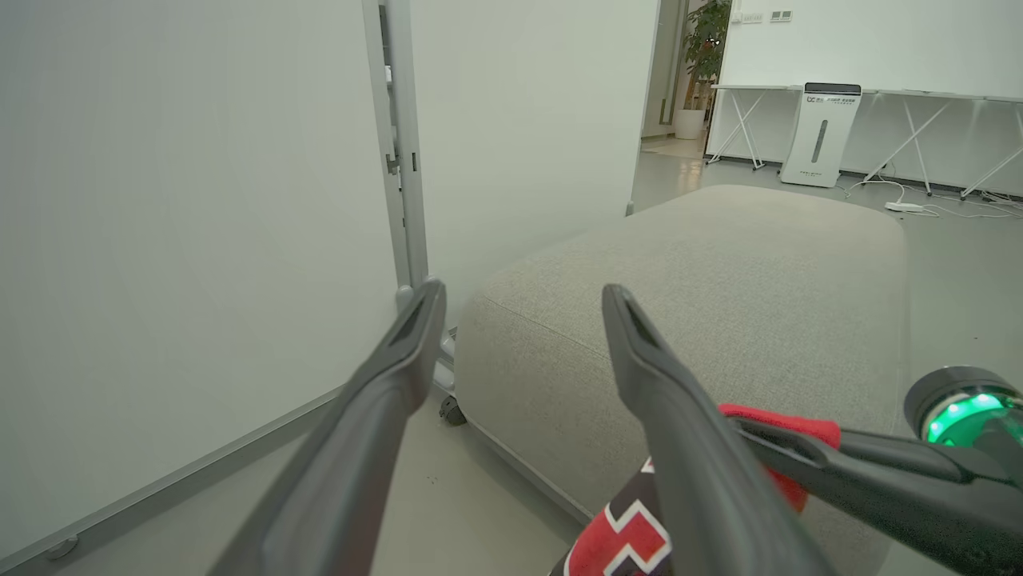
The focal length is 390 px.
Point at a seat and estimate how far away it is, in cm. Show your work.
Position in the image: (719, 265)
Edge pixels: (459, 400), (906, 286)
Span in pixels = sqrt((906 - 459)^2 + (400 - 286)^2) = 461 px
Real span ≈ 71.7 cm
Distance from the camera = focal length * real span / span in pixels = 390 * 71.7 / 461 = 60.7 cm
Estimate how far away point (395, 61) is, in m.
0.64
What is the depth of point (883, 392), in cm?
36.1
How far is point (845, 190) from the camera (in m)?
2.52
